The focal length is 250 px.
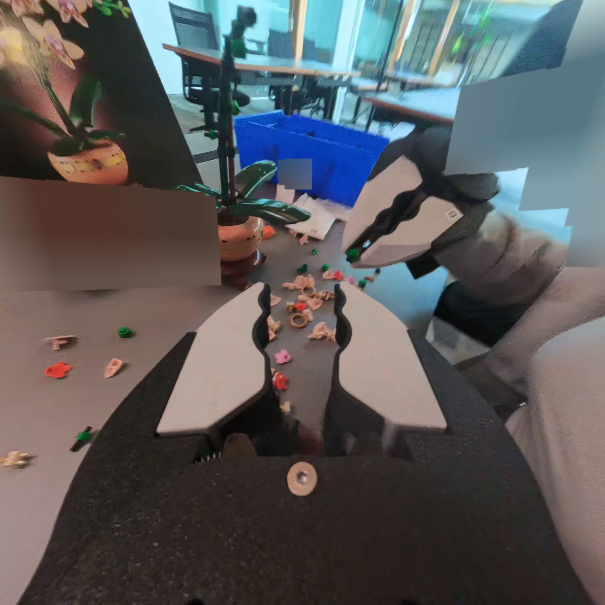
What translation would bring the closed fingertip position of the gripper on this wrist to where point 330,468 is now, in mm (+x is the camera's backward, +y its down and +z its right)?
(93, 42, 6)

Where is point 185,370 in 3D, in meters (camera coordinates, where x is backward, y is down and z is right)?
(-0.078, 0.021, -0.036)

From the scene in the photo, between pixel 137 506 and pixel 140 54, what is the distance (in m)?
0.406

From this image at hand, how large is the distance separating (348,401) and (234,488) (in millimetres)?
34

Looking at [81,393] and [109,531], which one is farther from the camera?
[81,393]

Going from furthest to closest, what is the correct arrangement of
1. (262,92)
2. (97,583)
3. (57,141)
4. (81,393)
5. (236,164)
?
(262,92) > (236,164) > (57,141) > (81,393) > (97,583)

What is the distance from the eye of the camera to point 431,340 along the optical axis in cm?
122.2

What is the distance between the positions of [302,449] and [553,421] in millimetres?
158

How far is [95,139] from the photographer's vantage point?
0.251 meters

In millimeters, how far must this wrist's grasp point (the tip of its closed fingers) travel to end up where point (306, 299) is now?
164

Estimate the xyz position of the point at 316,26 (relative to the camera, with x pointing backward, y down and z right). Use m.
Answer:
(-4.472, -4.855, 0.247)

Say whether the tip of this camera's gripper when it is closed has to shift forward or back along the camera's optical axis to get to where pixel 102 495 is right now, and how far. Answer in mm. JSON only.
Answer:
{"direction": "back", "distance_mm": 93}

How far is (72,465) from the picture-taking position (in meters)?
0.168

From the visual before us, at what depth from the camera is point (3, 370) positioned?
0.204m

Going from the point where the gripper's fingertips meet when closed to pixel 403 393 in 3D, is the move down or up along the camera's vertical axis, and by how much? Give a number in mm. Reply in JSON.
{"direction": "down", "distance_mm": 34}

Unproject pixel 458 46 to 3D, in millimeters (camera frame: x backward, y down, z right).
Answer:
(-4268, -4310, 2631)

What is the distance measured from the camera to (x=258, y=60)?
93.17 inches

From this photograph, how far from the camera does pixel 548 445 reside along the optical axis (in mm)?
142

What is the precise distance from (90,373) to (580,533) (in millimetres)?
317

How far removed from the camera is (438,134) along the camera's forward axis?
0.653ft

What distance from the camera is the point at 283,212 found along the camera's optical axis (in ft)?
0.773

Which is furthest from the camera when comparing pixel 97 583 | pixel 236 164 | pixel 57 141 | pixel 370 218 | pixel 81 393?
pixel 236 164

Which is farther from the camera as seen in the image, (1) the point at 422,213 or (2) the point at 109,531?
(1) the point at 422,213

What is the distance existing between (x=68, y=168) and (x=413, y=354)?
33.2 cm

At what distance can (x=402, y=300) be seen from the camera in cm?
33.6

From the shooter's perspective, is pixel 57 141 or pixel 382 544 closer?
pixel 382 544

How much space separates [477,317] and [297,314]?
25.3cm
